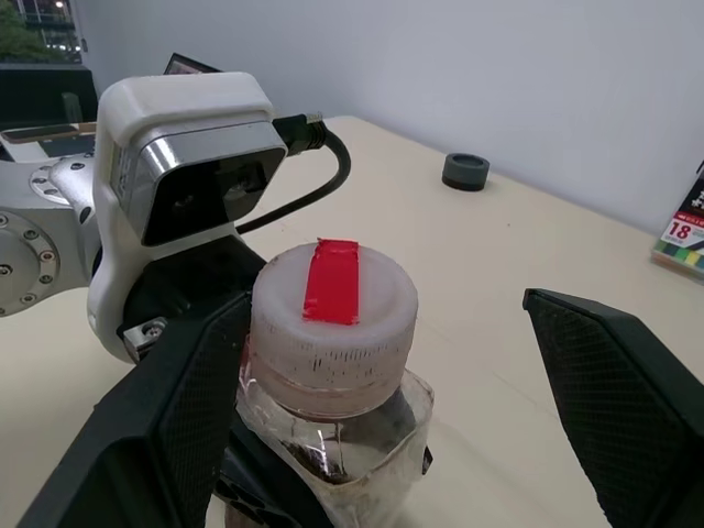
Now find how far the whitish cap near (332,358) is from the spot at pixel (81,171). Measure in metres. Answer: 0.179
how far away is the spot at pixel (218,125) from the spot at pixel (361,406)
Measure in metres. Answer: 0.086
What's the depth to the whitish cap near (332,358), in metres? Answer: 0.096
